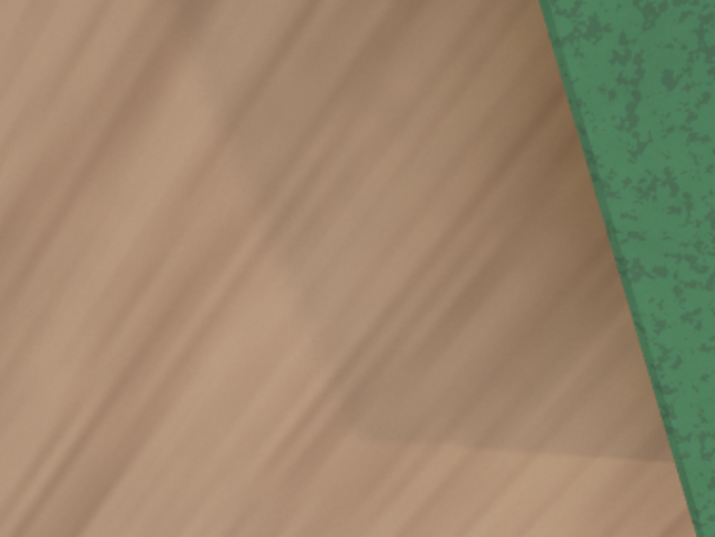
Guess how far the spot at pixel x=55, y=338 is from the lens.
170 mm or so.
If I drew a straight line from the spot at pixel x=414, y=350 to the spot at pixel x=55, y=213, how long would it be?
The distance is about 53 mm.
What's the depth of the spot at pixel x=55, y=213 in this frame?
Around 163 mm.
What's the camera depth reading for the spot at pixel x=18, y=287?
It's about 168 mm away.
